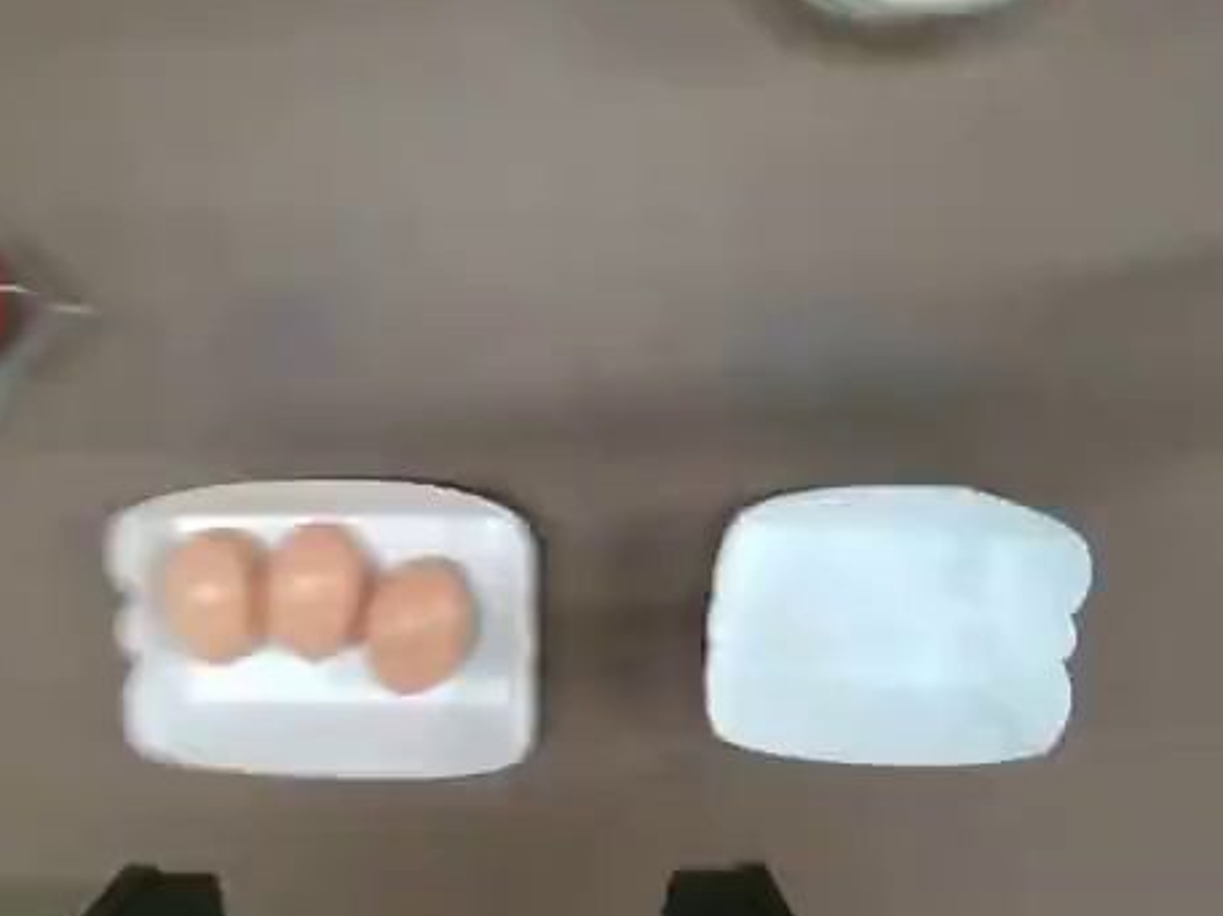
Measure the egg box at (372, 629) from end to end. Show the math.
True span ≈ 18.6 cm
Endpoints: (116, 629), (536, 629)
Span in the image = 536 - 116 = 420 px
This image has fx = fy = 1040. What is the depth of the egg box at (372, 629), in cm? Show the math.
Distance = focal length × true span / span in the image = 1040 × 18.6 / 420 = 46.1 cm
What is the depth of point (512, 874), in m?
0.486
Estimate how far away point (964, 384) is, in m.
0.421
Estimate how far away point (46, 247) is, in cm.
42.3
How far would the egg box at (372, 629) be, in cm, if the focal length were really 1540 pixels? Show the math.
Distance = focal length × true span / span in the image = 1540 × 18.6 / 420 = 68.2 cm
